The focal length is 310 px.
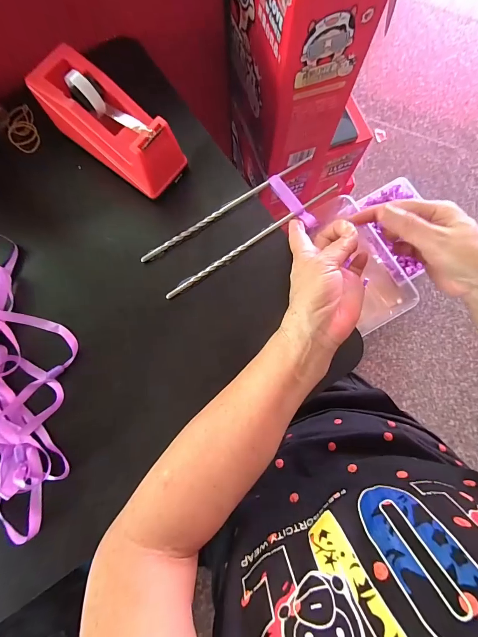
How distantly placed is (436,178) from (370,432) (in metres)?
1.26

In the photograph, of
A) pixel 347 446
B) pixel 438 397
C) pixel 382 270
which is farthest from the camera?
pixel 438 397

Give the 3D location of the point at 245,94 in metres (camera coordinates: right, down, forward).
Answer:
(0.011, -0.354, 0.493)

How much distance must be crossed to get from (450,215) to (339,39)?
0.22 meters

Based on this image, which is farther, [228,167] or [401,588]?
[228,167]

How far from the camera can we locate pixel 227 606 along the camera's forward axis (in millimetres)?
224

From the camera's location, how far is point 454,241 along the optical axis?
0.879 ft

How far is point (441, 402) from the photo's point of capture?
3.474 ft

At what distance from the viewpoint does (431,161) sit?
1246mm

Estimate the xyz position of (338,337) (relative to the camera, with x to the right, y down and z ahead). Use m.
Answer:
(0.088, 0.017, 0.276)

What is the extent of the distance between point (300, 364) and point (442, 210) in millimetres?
191

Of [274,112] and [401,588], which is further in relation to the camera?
[274,112]

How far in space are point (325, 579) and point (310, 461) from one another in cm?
15.1

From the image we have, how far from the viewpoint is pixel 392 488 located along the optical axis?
25.1 cm

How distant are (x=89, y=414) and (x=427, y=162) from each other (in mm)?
1481

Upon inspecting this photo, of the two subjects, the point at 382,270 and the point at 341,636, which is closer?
the point at 341,636

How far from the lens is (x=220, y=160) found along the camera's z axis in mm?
358

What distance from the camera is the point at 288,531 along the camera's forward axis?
0.26 metres

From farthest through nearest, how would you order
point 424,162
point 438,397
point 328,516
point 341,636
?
point 424,162, point 438,397, point 328,516, point 341,636

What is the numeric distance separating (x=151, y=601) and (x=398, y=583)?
16.0 centimetres

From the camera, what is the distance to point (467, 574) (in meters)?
0.18

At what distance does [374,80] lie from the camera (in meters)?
1.36

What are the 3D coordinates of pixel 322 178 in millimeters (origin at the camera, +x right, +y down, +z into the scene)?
(170, -286, 635)
